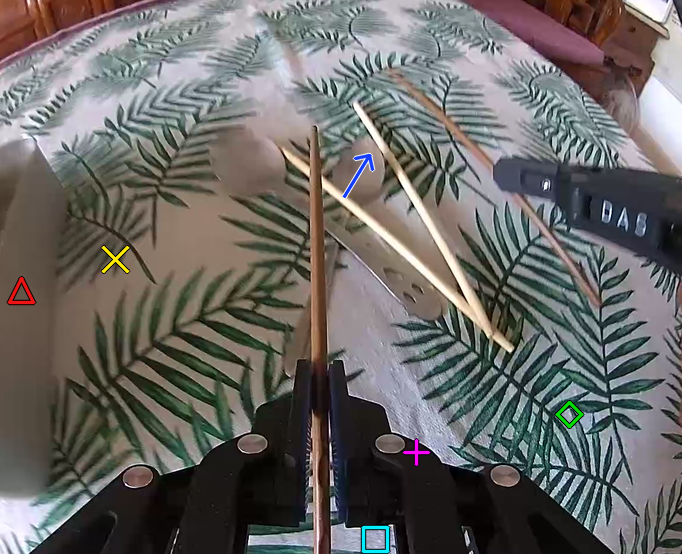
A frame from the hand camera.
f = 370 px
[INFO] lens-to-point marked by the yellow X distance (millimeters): 179
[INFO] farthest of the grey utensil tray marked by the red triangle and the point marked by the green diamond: point marked by the green diamond
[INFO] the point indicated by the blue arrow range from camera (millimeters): 226
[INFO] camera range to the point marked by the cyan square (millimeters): 121
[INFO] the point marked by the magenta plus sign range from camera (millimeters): 71
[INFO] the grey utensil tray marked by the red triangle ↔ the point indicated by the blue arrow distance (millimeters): 214
